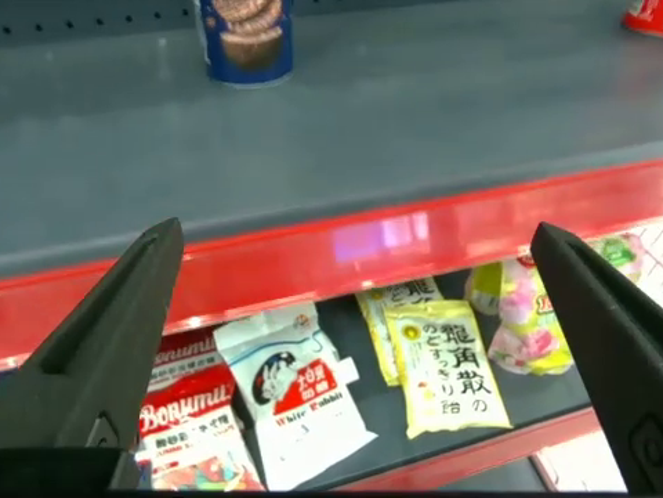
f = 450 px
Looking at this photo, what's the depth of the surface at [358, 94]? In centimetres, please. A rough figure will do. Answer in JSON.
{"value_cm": 31}
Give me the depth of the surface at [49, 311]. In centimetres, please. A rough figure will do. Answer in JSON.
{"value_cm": 20}
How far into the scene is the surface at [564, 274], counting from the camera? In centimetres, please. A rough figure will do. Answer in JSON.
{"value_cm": 11}
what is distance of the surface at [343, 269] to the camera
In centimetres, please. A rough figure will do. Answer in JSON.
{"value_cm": 23}
